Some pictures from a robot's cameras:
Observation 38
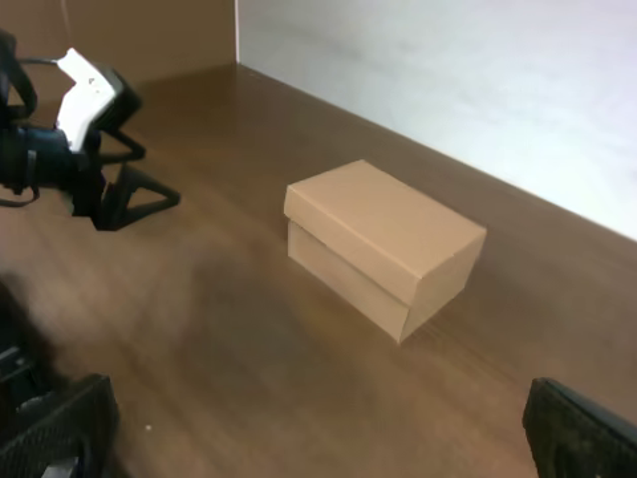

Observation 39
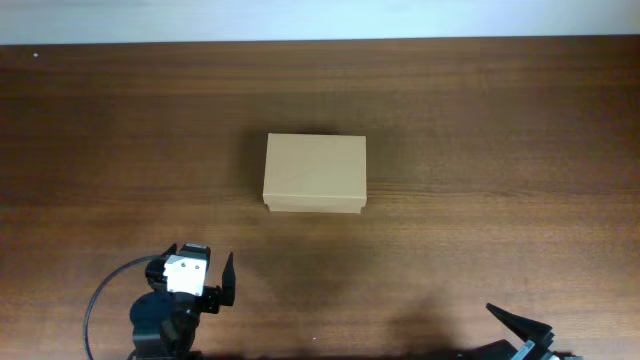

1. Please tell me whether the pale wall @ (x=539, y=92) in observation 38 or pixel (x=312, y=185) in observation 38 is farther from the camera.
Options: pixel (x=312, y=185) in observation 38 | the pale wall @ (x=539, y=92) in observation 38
the pale wall @ (x=539, y=92) in observation 38
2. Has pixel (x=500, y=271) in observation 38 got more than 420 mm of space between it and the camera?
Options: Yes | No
Yes
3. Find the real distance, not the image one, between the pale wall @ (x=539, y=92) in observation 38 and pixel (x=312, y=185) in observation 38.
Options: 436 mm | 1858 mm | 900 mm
436 mm
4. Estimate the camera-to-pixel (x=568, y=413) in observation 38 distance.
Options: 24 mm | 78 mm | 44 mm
78 mm
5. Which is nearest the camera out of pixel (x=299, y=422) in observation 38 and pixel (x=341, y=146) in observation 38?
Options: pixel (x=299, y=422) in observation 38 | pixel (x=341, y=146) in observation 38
pixel (x=299, y=422) in observation 38
